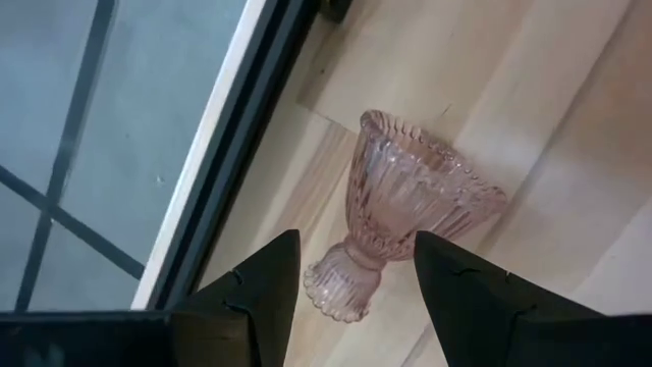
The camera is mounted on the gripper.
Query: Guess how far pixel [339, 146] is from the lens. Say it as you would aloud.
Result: Seven inches.
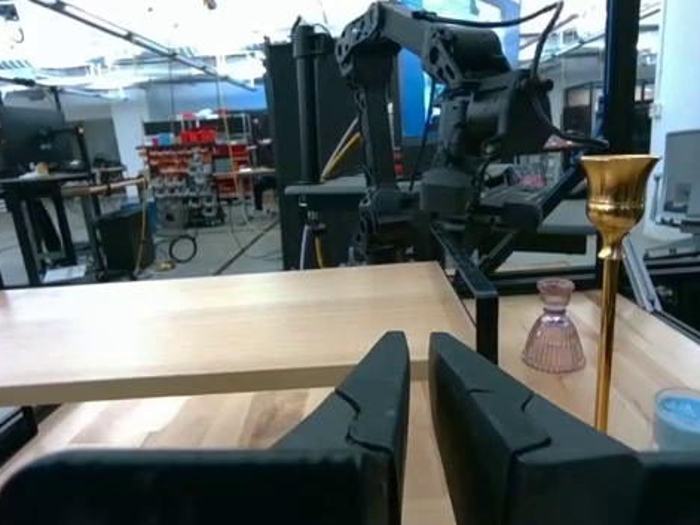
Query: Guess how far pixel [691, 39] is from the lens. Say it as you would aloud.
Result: One hundred two inches.
